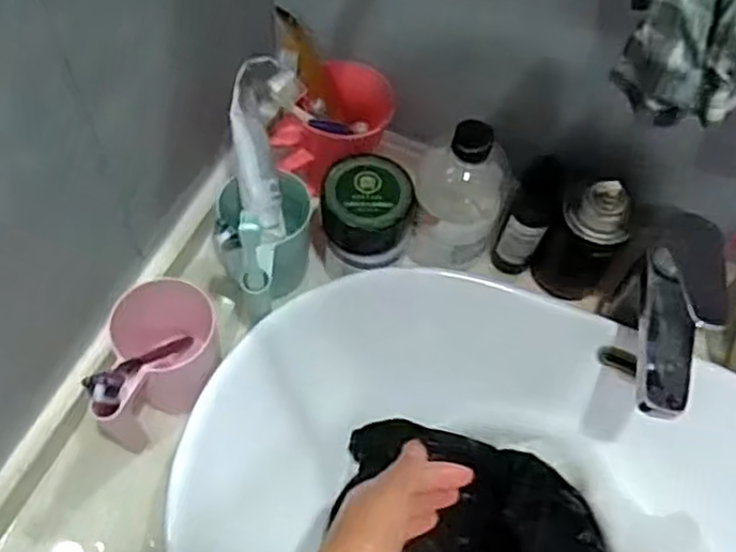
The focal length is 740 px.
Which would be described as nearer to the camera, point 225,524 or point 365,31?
point 225,524

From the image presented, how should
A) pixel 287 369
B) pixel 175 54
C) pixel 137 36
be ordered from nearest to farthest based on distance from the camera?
pixel 137 36
pixel 175 54
pixel 287 369

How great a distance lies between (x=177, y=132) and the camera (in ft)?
1.95

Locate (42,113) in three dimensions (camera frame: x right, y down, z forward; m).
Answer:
(-0.191, -0.095, 0.436)

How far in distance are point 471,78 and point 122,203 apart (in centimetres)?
29.9

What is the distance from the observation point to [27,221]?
1.550 feet

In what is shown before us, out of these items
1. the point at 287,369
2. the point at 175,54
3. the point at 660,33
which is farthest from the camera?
the point at 287,369

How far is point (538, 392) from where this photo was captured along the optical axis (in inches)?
25.93

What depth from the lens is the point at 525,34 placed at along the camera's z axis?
0.60m

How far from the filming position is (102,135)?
0.50m

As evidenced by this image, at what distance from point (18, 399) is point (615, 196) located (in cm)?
47.5

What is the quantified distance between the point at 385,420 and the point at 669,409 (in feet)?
0.80

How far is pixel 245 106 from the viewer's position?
1.912 ft

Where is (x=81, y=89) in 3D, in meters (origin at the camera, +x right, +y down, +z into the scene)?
(-0.176, -0.115, 0.459)

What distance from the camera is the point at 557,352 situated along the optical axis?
0.65 meters

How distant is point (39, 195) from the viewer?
0.47 meters

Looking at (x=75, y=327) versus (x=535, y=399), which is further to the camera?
(x=535, y=399)

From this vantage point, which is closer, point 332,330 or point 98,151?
point 98,151

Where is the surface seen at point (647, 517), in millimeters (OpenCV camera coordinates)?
(242, 209, 644)

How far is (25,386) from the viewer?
0.54 m

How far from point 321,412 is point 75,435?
0.645ft

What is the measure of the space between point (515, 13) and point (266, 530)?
0.45m

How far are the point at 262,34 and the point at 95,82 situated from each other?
0.20 metres
